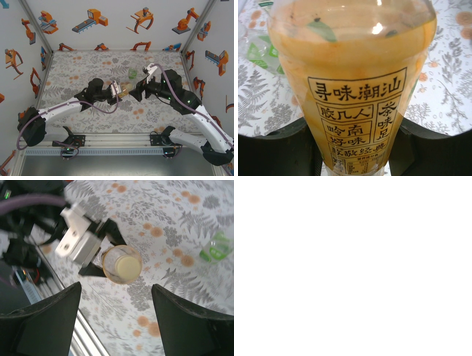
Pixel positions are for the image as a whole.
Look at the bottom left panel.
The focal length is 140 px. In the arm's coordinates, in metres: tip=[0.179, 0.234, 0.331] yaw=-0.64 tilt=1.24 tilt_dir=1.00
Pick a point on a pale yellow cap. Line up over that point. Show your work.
Pale yellow cap: pixel (128, 266)
Where the gripper would land: (135, 310)
Gap right in the image ≈ 0.010 m (as if seen from straight overhead; perspective puts the point's pixel left of the landing spot)
Gap up in the image ≈ 0.030 m
Image right, in the arm's axes = (cos(yaw), sin(yaw)) = (cos(-0.64), sin(-0.64)) = (0.802, -0.597)
Image up, in the arm's axes = (-sin(yaw), cos(yaw)) = (0.597, 0.802)
Move = gap right × image right + gap up × image up = 0.010 × (0.802, -0.597) + 0.030 × (0.597, 0.802) = (0.026, 0.018) m
Goal = tip + move = (0.179, 0.234) + (0.026, 0.018) = (0.205, 0.252) m
Length of the move = √(0.026² + 0.018²) = 0.032 m
Lined up before the move (within 0.02 m)? 0.032 ≥ 0.02, so no
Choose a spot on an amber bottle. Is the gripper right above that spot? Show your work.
Amber bottle: pixel (109, 262)
Where the gripper would land: (135, 310)
Gap right in the image ≈ -0.017 m
Gap up in the image ≈ 0.043 m
Image right, in the arm's axes = (cos(yaw), sin(yaw)) = (cos(-0.64), sin(-0.64)) = (0.802, -0.597)
Image up, in the arm's axes = (-sin(yaw), cos(yaw)) = (0.597, 0.802)
Move = gap right × image right + gap up × image up = -0.017 × (0.802, -0.597) + 0.043 × (0.597, 0.802) = (0.012, 0.045) m
Goal = tip + move = (0.179, 0.234) + (0.012, 0.045) = (0.191, 0.279) m
Length of the move = √(0.012² + 0.045²) = 0.047 m
Lined up (within 0.02 m)? 0.047 ≥ 0.02, so no
